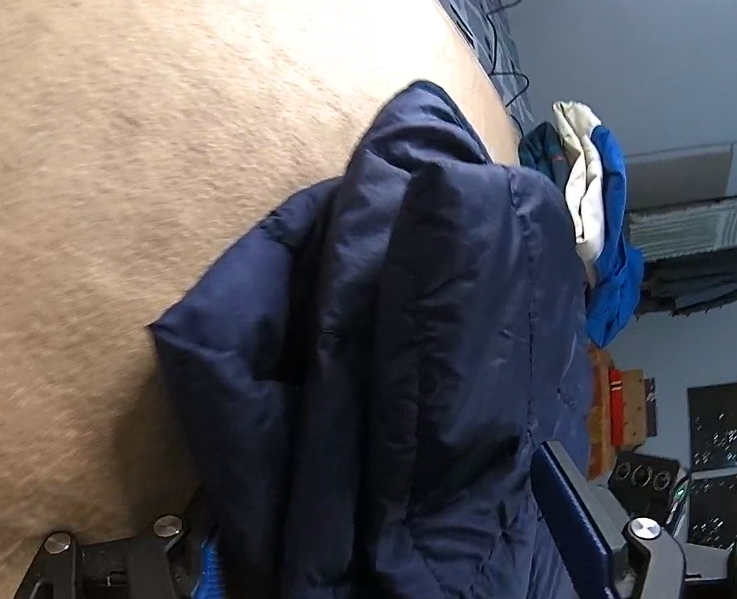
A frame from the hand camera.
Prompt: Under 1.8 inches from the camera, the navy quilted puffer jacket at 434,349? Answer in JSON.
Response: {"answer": false}

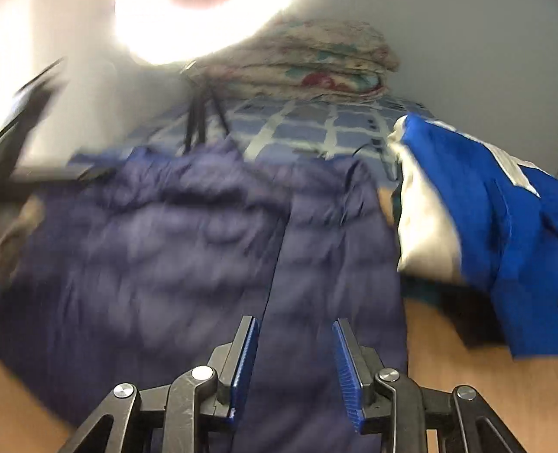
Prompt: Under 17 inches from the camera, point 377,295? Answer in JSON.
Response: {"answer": true}

